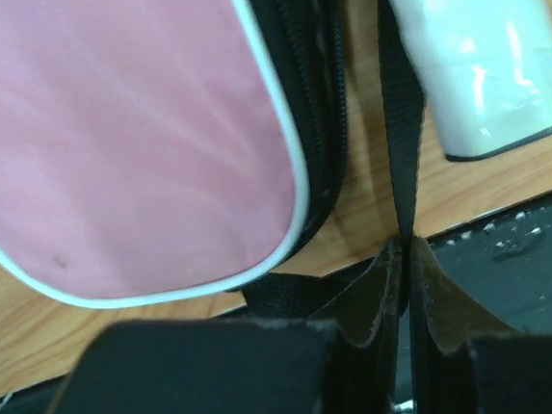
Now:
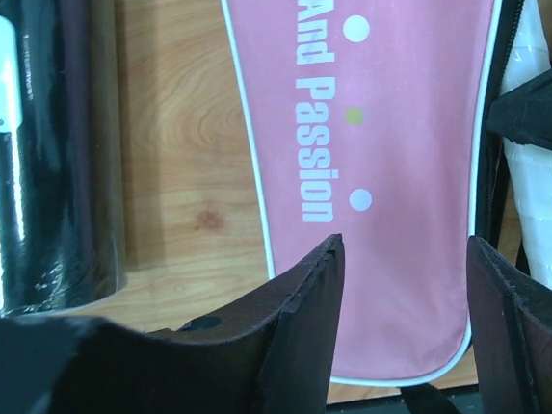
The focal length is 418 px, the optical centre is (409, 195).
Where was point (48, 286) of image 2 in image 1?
out of view
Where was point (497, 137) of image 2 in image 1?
moved
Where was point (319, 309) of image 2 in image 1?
on the gripper
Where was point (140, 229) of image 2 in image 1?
out of view
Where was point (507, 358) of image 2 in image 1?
on the gripper
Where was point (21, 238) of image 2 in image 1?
out of view
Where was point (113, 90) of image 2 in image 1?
out of view
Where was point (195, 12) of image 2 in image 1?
out of view
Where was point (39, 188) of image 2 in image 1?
out of view
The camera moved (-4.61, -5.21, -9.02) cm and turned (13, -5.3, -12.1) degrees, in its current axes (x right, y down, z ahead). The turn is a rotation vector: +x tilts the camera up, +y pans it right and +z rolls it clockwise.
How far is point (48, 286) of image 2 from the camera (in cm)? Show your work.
In image 1: out of view, so can't triangulate
Estimated depth ≈ 17.2 cm
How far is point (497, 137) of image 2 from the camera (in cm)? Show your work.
In image 1: it moved, so can't triangulate
Estimated depth ≈ 18.2 cm
